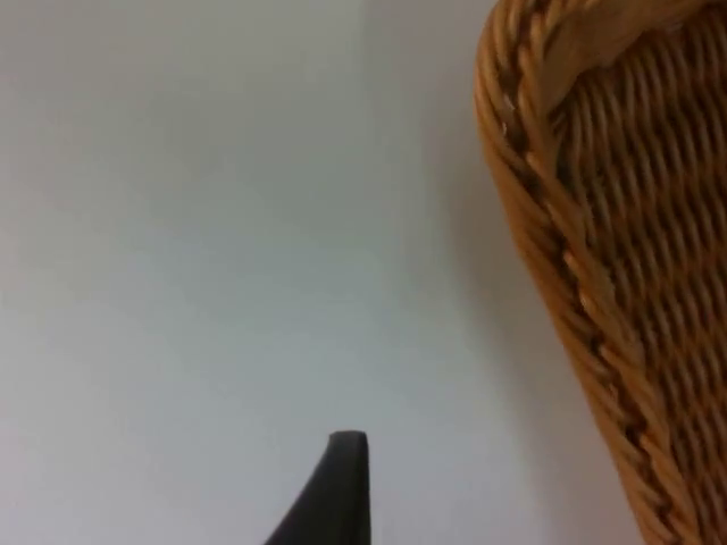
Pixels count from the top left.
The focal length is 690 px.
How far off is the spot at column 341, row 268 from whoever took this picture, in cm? 23.1 centimetres.
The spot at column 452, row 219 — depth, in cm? 23.7 centimetres.
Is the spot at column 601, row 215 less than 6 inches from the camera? Nope.
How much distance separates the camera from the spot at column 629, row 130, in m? 0.228 metres.
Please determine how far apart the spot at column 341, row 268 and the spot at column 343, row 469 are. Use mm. 106 millimetres.
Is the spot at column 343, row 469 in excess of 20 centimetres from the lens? Nope.
